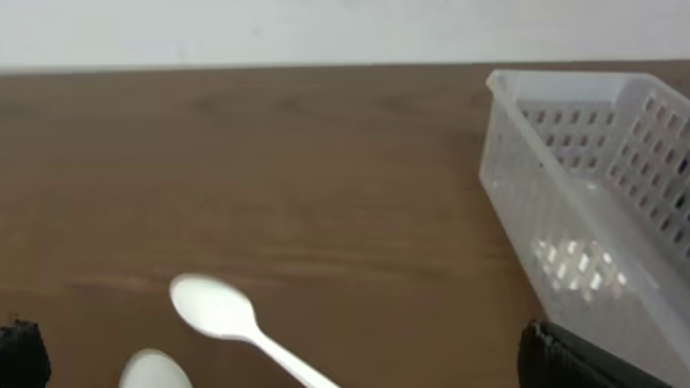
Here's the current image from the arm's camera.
> If the image were mirrored left to right before planning, on which side, left or right, would the white basket at <626, 184> appear?
left
> If the white basket at <626, 184> were nudged away from the picture's centre line, which way would it travel, left or right?
right
